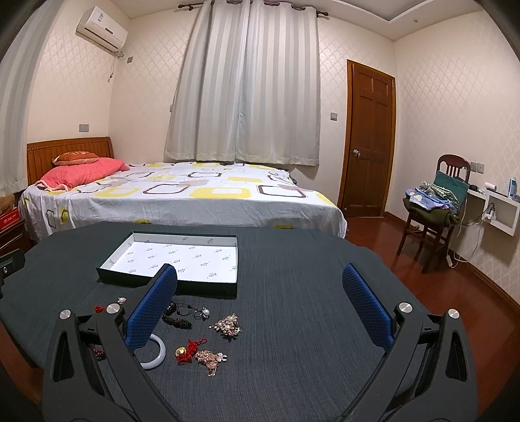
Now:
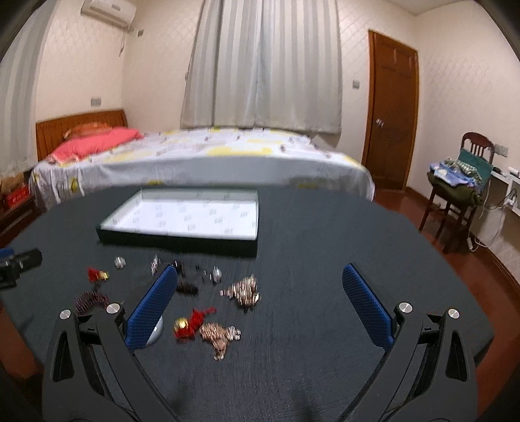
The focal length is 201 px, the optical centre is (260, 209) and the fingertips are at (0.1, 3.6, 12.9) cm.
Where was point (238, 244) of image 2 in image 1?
[221, 286]
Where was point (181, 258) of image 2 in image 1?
[175, 298]
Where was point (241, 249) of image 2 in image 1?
[224, 290]
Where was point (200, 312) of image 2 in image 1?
[194, 341]
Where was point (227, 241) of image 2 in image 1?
[212, 283]
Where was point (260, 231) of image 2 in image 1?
[240, 273]
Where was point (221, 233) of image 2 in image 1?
[206, 276]
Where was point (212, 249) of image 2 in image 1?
[200, 290]
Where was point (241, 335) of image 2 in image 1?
[227, 358]
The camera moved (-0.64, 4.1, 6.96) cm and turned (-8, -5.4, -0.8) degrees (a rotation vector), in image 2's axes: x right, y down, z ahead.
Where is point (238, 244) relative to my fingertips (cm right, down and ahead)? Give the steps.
In image 1: (221, 286)
Lens distortion: too large to triangulate
Estimated depth ≈ 30.6 cm
Right of the camera = (x − centre x) × depth / focal length = (238 − 260) × 30.6 / 201 = -3.3 cm
Down from the camera = (y − centre y) × depth / focal length = (244 − 209) × 30.6 / 201 = 5.3 cm
Offset = (right, down, depth) − fingertips = (-3.3, 5.3, 30.6) − (0.1, 3.6, 12.9) = (-3.4, 1.7, 17.7) cm
Between the fingers? no
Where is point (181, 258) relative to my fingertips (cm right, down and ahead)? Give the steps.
In image 1: (175, 298)
Lens distortion: too large to triangulate
Estimated depth ≈ 29.8 cm
Right of the camera ≈ -12.6 cm
Down from the camera ≈ 7.9 cm
Offset = (right, down, depth) − fingertips = (-12.6, 7.9, 29.8) − (0.1, 3.6, 12.9) = (-12.7, 4.3, 16.9) cm
Between the fingers? no
